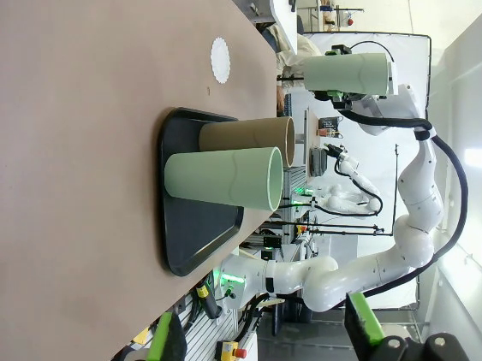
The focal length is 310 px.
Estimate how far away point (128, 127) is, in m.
0.339
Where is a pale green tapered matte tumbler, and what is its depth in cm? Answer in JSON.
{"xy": [244, 178], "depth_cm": 37.0}
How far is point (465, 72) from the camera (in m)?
3.014
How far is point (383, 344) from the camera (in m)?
0.090
